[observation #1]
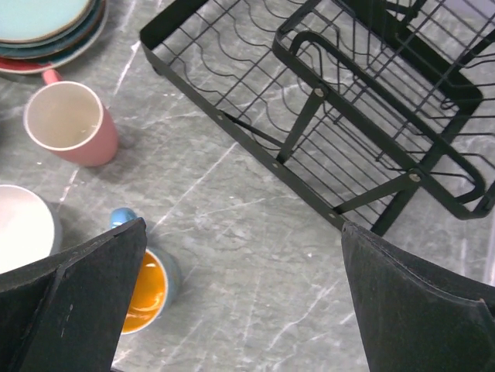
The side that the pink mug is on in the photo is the left.
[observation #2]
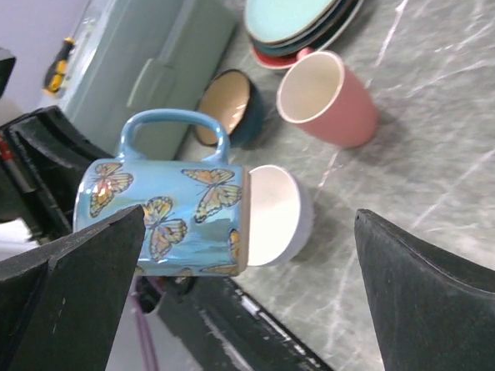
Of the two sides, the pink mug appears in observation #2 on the right.
